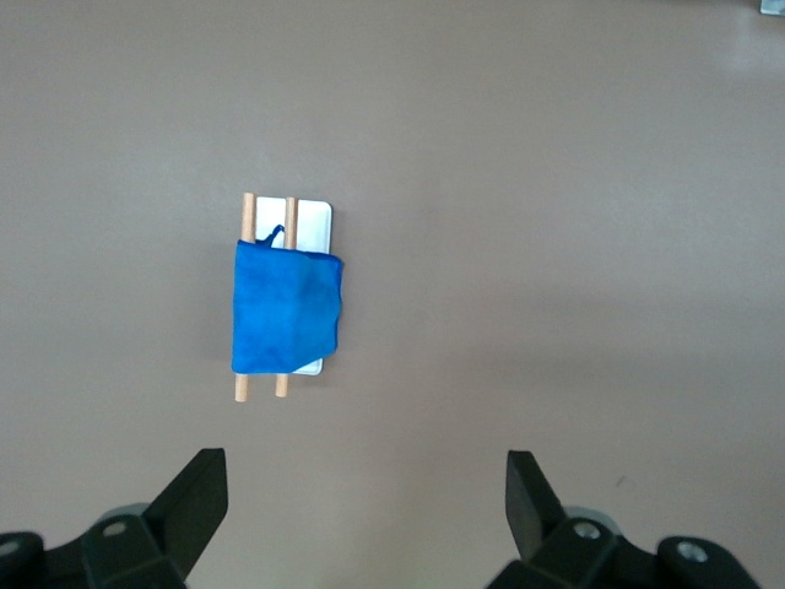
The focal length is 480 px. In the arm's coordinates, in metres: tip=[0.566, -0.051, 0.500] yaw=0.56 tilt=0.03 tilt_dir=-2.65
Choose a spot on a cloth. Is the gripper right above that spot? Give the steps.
Cloth: at (287, 288)
Where the gripper would land: (399, 313)
Offset right in the image ~ -0.124 m
Offset up in the image ~ 0.043 m
Image right, in the arm's axes = (cos(yaw), sin(yaw)) = (cos(0.56), sin(0.56)) = (0.847, 0.531)
Image up, in the arm's axes = (-sin(yaw), cos(yaw)) = (-0.531, 0.847)
Move = offset right * image right + offset up * image up = -0.124 * (0.847, 0.531) + 0.043 * (-0.531, 0.847) = (-0.128, -0.029) m
Target = tip + move = (0.566, -0.051) + (-0.128, -0.029) = (0.438, -0.080) m
Distance to move = sqrt((-0.128)**2 + (-0.029)**2) = 0.131 m
Lined up (within 0.02 m)? 0.131 >= 0.02, so no
